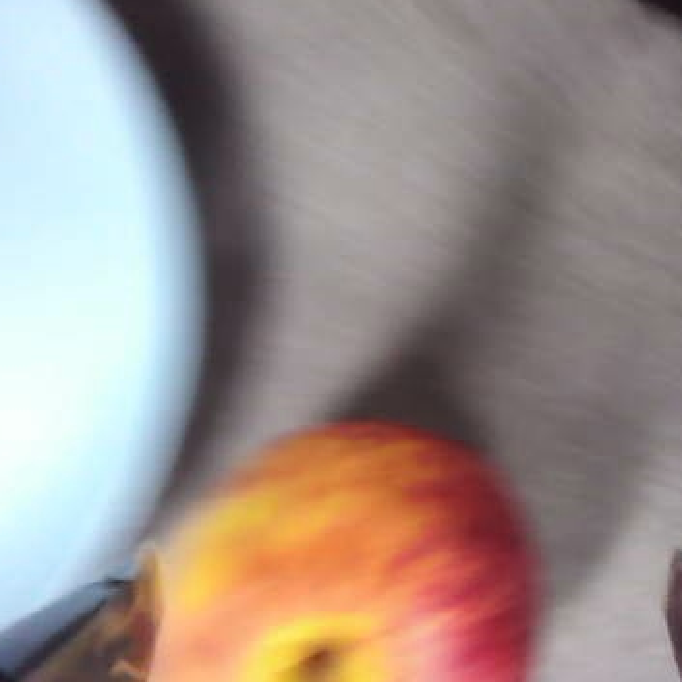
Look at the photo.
alignment offset from the gripper's centerline to the apple (cm) = left: 1.2, down: 1.5
the apple z distance from camera (cm) = 14.3
